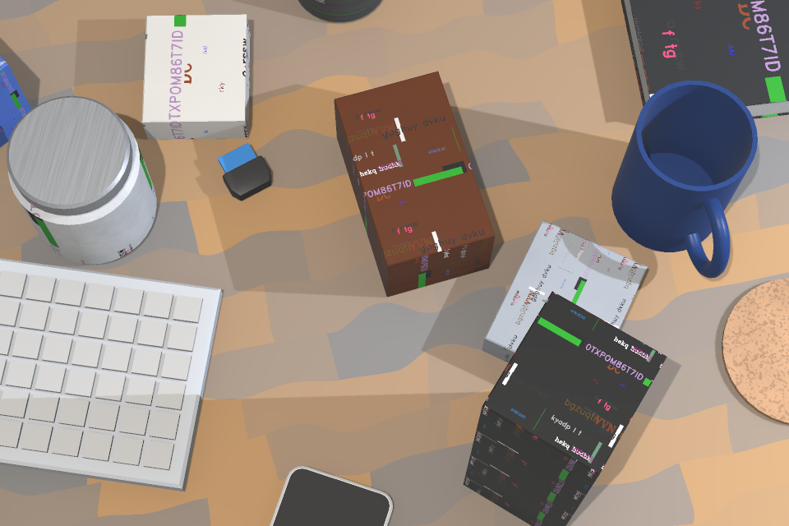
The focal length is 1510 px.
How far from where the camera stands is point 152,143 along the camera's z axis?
101.1 centimetres

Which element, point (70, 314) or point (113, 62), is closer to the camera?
point (70, 314)

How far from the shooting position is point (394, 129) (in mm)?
948

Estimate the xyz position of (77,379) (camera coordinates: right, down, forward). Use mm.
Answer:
(-197, 72, 939)

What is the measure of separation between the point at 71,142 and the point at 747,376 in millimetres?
444

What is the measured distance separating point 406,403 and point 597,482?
0.13 m

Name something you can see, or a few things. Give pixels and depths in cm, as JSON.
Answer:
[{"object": "plug", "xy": [245, 173], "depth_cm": 99.1}, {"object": "box", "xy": [558, 412], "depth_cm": 74.5}]

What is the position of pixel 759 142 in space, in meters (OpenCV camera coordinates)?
(0.245, -0.081, 1.013)

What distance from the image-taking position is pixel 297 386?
0.95 m

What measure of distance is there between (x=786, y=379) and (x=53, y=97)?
1.702 feet

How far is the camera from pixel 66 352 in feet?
3.10

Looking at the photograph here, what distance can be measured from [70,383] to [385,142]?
0.810ft

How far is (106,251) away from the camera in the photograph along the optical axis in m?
0.96

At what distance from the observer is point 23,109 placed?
0.99m

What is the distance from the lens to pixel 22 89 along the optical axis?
1.02m

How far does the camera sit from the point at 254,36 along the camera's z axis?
103.8 cm

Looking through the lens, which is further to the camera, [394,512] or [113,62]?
[113,62]
